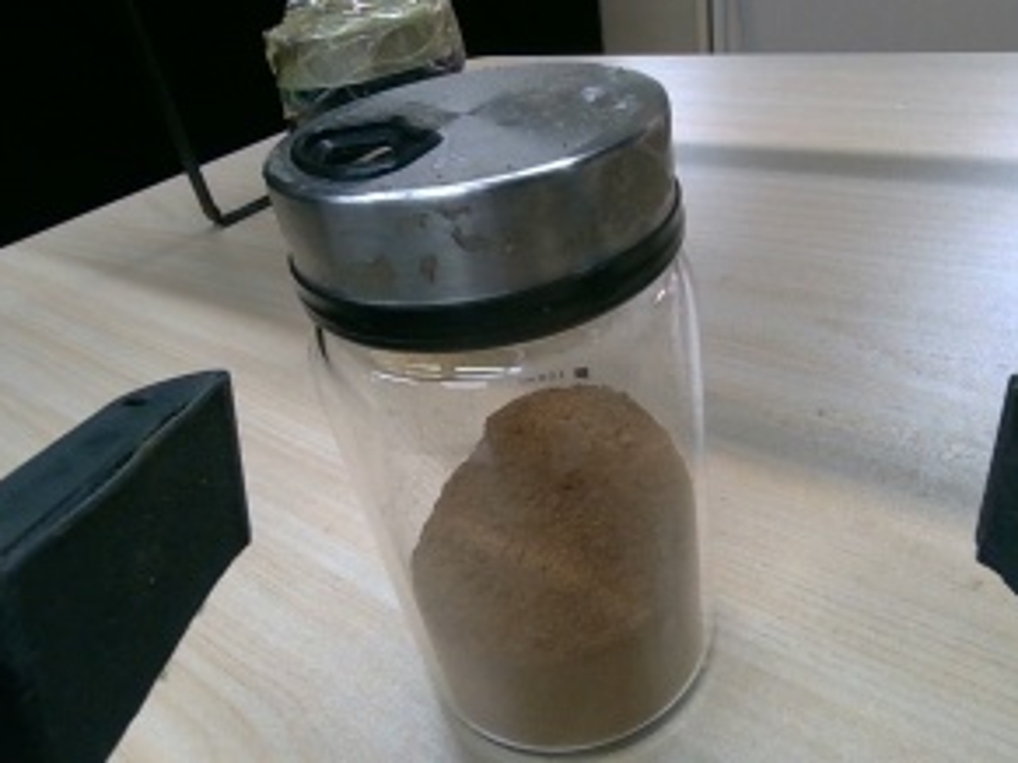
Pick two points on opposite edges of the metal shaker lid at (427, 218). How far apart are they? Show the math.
True span ≈ 4.9 cm
Edges: (287, 247), (671, 170)
Apparent span = √((671 − 287)² + (247 − 170)²) = 392 px
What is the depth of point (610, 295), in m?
0.092
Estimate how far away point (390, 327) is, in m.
0.091
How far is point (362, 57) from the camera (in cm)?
20.5
